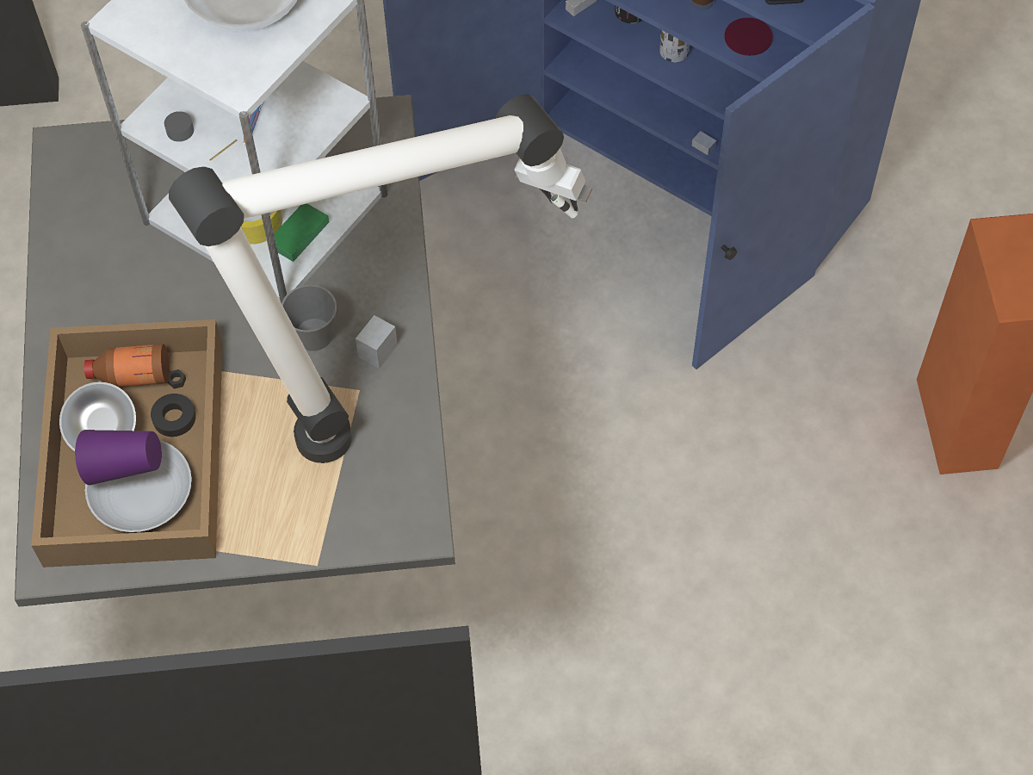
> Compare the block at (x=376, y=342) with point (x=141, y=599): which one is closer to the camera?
The block at (x=376, y=342).
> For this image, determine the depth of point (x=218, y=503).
9.4 feet.
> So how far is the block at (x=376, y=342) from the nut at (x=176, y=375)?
1.1 feet.
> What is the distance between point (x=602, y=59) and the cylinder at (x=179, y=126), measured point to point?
5.0 feet.
